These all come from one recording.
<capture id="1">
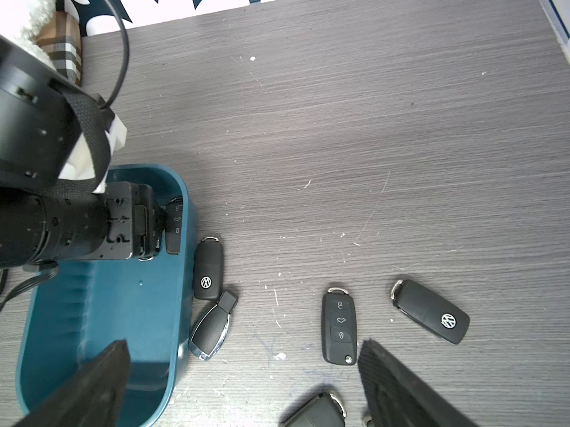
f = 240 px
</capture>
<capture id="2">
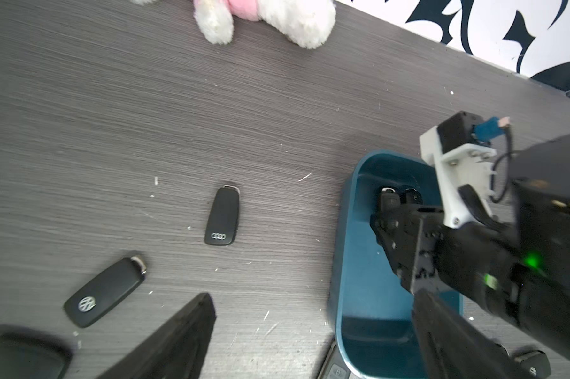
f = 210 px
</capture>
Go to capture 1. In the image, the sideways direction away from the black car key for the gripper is right.
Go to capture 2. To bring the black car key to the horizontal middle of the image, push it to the right.
